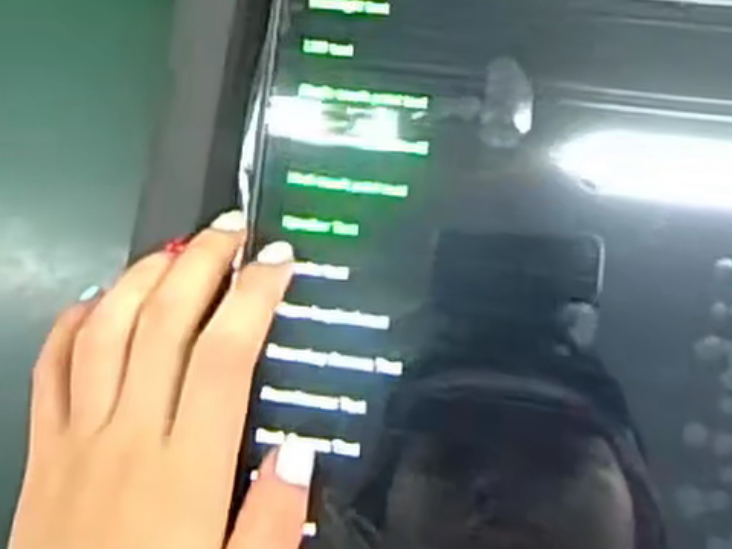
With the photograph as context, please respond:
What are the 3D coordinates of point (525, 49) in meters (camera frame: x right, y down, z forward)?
(0.047, -0.067, 0.337)

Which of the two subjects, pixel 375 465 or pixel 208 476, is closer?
pixel 208 476

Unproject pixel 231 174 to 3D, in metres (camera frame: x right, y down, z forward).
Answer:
(-0.041, -0.030, 0.335)

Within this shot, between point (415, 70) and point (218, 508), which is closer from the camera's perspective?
point (218, 508)

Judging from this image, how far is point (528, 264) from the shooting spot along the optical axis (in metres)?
0.34

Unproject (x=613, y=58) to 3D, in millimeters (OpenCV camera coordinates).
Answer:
(73, -64, 336)

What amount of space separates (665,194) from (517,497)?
0.10 m

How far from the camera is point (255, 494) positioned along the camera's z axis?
0.30m

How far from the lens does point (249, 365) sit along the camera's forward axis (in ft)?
0.98

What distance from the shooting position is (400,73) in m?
0.34

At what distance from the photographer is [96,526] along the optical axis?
0.29 metres

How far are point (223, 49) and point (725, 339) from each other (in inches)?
6.83

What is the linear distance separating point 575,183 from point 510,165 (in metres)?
0.02

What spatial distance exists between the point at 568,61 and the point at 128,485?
7.05 inches

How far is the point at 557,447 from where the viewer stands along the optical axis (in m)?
0.34

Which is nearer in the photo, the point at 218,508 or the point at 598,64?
the point at 218,508

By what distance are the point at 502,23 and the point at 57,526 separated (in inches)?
7.73

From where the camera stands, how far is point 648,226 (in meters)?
0.33

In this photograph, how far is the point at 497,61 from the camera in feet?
1.11

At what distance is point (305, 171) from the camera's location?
13.23 inches

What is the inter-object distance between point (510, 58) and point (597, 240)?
0.198 ft
